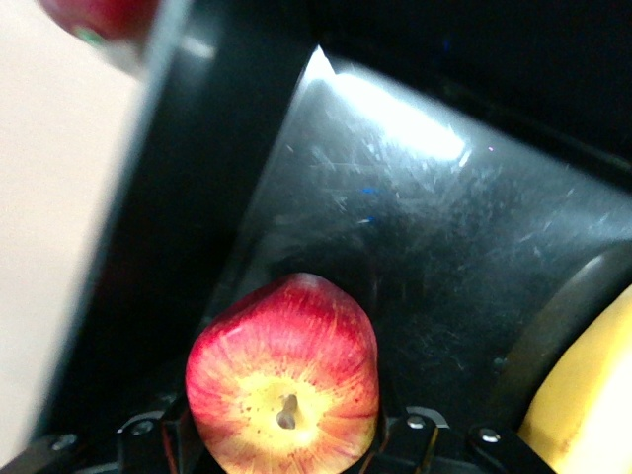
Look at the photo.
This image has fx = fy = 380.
Question: From the camera's point of view, which is nearer: the apple at pixel x=283, y=396 or the banana at pixel x=592, y=396? Reply in plain English.
Answer: The nearer to the camera, of the apple at pixel x=283, y=396 and the banana at pixel x=592, y=396, is the apple.

Question: From the camera's point of view, which is nearer: the point at x=611, y=52 or the point at x=387, y=150? Reply in plain English.
Answer: The nearer to the camera, of the point at x=611, y=52 and the point at x=387, y=150, is the point at x=611, y=52.

Question: From the camera's point of view, which is nearer: the point at x=229, y=222 or the point at x=94, y=315? Reply in plain English.
Answer: The nearer to the camera, of the point at x=229, y=222 and the point at x=94, y=315, is the point at x=94, y=315.

